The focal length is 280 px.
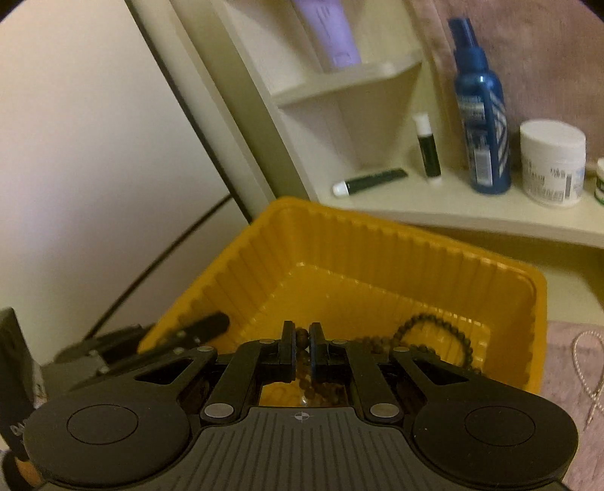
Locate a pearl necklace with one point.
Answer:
(589, 363)

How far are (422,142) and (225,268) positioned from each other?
0.21 metres

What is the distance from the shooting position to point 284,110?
240mm

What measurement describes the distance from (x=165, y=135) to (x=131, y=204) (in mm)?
114

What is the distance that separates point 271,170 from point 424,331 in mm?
341

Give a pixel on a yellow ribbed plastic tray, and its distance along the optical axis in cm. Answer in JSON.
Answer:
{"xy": [340, 242], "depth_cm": 26.6}

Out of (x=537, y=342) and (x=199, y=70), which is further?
(x=199, y=70)

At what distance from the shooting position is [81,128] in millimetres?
265

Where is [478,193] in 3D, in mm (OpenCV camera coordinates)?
(159, -59, 212)

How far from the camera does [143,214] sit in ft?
1.18

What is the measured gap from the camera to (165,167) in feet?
1.22

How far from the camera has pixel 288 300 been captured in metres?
0.29

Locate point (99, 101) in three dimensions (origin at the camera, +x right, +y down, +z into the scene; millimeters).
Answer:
(-282, -222, 273)

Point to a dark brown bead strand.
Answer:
(302, 334)

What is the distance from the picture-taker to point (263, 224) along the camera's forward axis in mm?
273

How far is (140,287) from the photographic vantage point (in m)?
0.37

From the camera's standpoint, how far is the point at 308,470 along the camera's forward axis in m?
0.04

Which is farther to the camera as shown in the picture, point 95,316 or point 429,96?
point 95,316

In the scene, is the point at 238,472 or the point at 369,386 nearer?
the point at 238,472

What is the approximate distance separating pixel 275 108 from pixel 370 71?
105 millimetres
